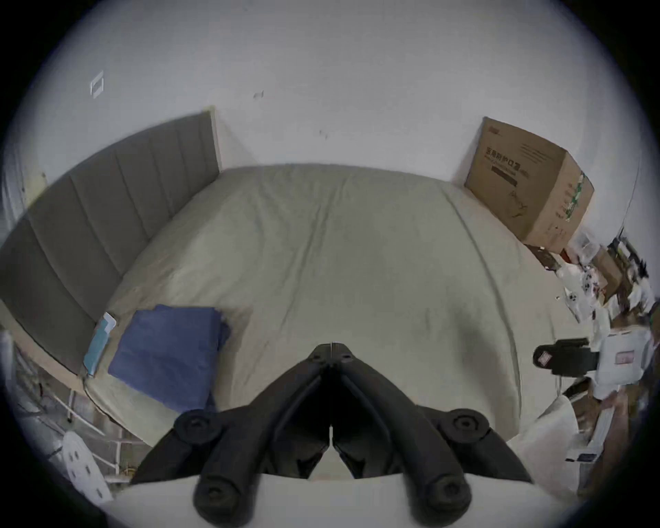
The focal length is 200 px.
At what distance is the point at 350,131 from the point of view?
0.85 m

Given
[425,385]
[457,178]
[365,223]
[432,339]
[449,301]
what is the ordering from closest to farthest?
[425,385] → [432,339] → [449,301] → [365,223] → [457,178]

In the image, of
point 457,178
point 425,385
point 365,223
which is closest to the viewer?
point 425,385

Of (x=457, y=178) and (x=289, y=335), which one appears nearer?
(x=289, y=335)

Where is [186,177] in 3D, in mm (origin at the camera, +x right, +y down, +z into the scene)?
(-595, -360, 615)

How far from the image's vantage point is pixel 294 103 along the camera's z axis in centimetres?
73.6

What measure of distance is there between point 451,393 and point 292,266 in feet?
1.27

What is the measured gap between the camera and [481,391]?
0.22 m

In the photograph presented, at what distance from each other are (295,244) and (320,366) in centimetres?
39.7

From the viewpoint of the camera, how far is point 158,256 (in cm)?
41.1

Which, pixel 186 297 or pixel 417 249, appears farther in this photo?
pixel 417 249

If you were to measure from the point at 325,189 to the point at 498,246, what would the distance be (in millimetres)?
683

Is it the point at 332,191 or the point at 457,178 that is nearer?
the point at 332,191

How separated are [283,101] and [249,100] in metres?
0.18

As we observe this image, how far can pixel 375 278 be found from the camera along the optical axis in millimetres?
401

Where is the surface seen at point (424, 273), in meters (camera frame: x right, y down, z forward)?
(0.217, 0.019, 0.420)

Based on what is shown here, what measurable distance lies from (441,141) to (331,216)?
886mm

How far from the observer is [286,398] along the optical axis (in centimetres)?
6.2

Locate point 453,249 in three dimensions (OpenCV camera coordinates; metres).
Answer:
(0.356, -0.044, 0.492)

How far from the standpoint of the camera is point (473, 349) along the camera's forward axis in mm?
282

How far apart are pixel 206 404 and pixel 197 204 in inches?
27.41

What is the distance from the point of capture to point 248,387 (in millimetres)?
234

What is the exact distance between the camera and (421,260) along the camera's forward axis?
44.9 centimetres
